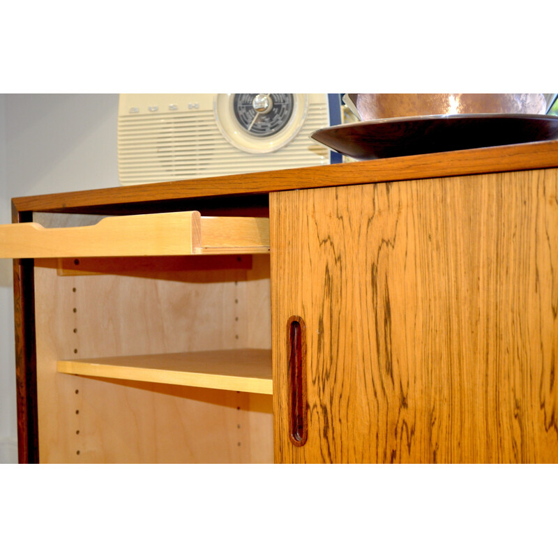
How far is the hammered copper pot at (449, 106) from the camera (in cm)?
83.2
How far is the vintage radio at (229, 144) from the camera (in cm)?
111.1
